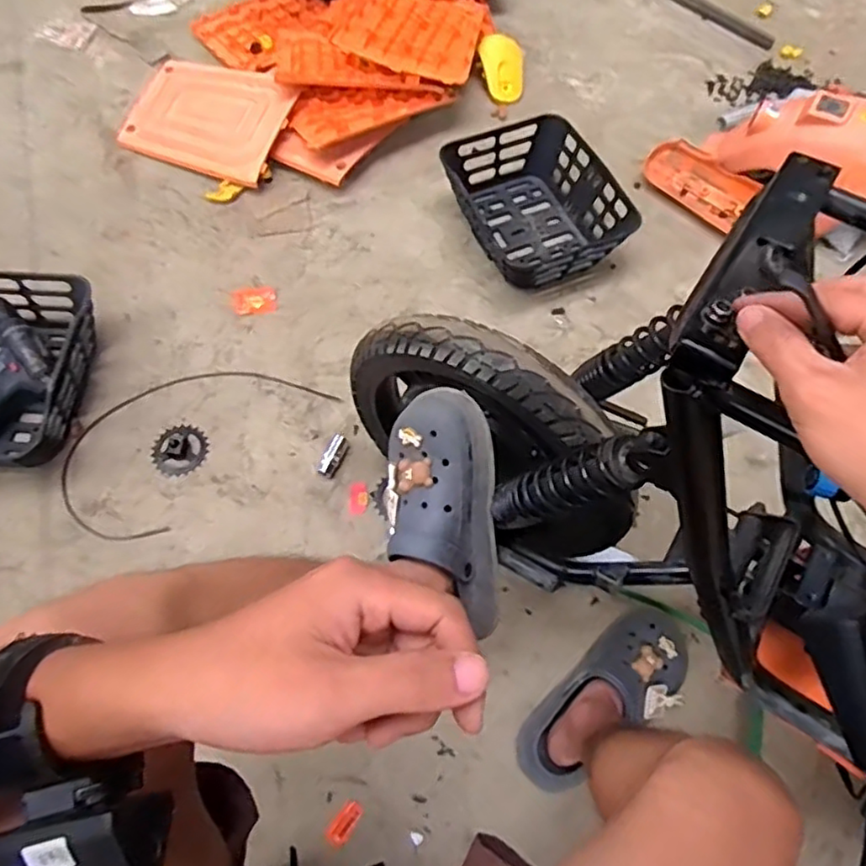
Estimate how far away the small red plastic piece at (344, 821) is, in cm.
78.2
